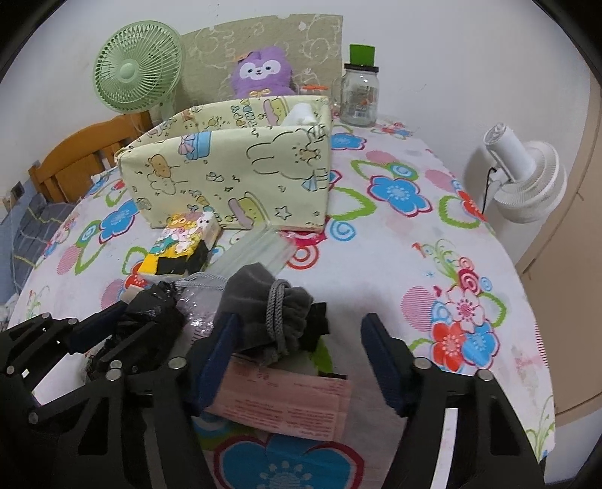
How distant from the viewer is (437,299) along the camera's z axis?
156 millimetres

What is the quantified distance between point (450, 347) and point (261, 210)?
182 mm

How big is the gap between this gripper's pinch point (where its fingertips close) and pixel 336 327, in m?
0.033

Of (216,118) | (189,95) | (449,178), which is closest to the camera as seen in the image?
(216,118)

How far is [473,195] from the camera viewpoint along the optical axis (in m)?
0.636

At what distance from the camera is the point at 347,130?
397 mm

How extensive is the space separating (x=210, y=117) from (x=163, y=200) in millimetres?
149

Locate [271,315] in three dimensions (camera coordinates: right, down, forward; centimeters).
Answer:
(-1.4, 3.0, 11.7)

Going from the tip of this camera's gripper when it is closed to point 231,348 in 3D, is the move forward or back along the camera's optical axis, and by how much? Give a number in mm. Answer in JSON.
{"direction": "back", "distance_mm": 29}

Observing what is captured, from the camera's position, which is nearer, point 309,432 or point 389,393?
point 389,393

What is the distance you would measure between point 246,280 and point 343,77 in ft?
1.510

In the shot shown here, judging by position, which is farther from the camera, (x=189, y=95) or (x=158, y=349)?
(x=189, y=95)

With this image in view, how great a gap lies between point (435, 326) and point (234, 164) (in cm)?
18.7

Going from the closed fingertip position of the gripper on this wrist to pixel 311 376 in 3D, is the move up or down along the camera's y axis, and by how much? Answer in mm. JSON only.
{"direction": "down", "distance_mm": 31}

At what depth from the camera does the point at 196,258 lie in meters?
0.172

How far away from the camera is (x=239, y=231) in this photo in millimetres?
212

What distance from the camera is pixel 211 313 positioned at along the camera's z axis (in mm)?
151

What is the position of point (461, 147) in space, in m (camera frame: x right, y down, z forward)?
(0.498, -0.338, 0.523)

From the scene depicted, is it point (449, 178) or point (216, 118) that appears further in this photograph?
point (449, 178)

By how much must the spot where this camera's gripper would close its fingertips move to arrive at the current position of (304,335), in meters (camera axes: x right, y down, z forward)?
(0.002, 0.010, 0.004)

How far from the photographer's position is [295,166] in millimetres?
154

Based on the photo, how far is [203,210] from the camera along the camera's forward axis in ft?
0.632

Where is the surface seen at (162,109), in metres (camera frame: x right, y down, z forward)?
(-0.319, -0.346, 0.387)

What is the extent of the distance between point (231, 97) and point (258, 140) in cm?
50.9

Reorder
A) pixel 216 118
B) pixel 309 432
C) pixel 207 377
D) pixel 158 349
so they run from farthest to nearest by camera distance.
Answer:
pixel 216 118
pixel 158 349
pixel 309 432
pixel 207 377

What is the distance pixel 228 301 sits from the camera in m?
0.123

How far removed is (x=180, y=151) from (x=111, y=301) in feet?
0.495
